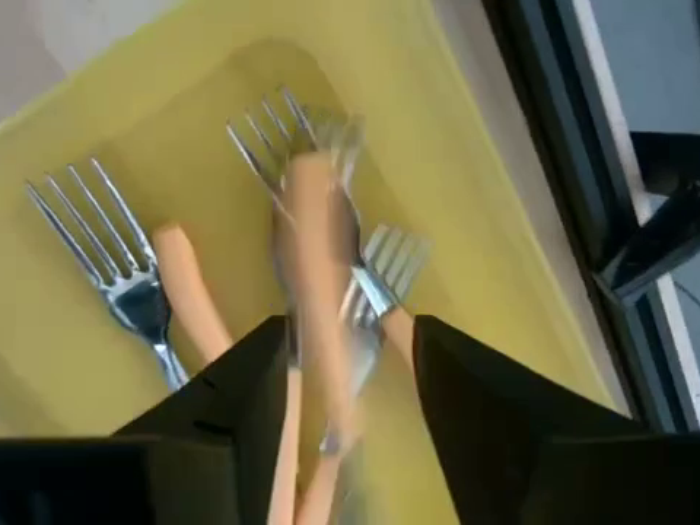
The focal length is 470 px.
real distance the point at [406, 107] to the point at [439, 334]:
4.3 inches
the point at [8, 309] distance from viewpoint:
6.1 inches
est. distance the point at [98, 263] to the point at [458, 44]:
6.0 inches
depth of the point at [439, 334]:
3.8 inches
